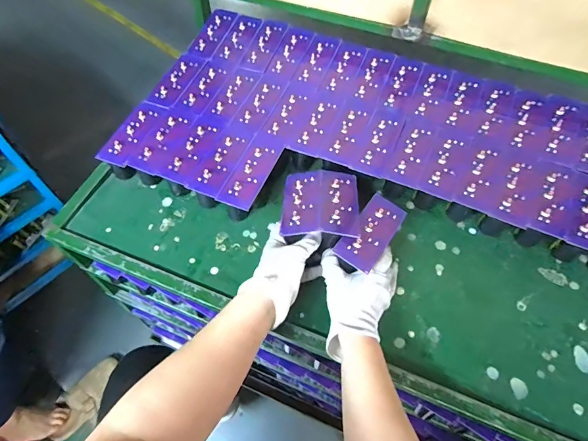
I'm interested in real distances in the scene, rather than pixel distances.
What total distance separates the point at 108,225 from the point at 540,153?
0.70 metres

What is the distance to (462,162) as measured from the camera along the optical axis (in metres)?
0.61

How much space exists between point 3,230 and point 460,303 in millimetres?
1107

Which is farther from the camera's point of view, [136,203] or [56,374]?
[56,374]

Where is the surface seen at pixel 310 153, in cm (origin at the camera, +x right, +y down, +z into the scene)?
(2.6, -10.7, 61.8)

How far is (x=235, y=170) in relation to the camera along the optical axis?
1.949ft

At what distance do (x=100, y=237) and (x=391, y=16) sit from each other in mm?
592

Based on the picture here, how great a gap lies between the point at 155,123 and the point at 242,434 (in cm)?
85.8

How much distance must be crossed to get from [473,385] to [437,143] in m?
0.36

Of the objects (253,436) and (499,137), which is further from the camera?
(253,436)

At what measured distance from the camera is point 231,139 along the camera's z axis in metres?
0.62

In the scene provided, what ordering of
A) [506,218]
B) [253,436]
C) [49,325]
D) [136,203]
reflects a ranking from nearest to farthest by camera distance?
[506,218] → [136,203] → [253,436] → [49,325]

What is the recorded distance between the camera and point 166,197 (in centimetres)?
63.2

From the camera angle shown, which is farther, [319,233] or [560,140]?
[560,140]

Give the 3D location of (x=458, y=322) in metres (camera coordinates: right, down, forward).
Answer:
(0.228, 0.141, 0.535)

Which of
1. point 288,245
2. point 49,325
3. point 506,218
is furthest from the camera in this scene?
point 49,325

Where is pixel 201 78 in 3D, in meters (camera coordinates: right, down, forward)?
(-0.169, -0.259, 0.702)

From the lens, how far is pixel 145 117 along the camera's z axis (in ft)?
2.14

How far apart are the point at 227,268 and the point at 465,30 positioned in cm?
53.2

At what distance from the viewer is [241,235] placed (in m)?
0.59

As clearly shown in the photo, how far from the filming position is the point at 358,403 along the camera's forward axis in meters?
0.41

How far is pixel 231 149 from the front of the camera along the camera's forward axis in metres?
0.62

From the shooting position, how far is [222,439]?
1.06 metres
